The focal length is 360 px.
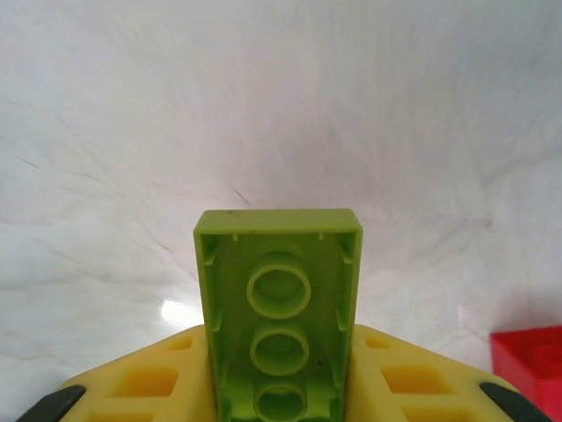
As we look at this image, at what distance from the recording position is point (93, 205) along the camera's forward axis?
0.152 metres

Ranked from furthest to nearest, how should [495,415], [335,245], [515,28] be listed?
[515,28] > [335,245] > [495,415]

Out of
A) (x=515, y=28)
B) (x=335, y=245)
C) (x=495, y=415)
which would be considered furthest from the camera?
(x=515, y=28)

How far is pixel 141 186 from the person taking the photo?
149mm

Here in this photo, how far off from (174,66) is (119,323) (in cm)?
11.3

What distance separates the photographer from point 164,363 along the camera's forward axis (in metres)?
0.071

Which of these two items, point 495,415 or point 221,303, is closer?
point 495,415

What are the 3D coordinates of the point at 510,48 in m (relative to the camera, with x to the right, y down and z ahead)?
(0.084, -0.060, 0.134)

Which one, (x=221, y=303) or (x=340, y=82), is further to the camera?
(x=340, y=82)

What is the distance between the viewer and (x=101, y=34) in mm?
140

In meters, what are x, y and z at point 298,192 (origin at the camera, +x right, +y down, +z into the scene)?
(0.007, -0.007, 0.146)

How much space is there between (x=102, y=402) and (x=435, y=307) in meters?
0.132

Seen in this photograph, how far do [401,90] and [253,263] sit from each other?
0.098 meters

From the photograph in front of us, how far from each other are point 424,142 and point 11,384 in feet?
0.707

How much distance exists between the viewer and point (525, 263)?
0.482ft

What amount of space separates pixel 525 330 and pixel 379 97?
112mm

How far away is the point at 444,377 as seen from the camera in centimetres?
6.5

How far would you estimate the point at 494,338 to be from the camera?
150mm

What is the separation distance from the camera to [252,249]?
0.249 ft

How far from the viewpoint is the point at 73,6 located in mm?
138

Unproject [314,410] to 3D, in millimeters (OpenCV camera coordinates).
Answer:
(8, 48, 86)

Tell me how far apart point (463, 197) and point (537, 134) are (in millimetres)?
35

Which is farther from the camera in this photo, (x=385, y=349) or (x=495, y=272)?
(x=495, y=272)
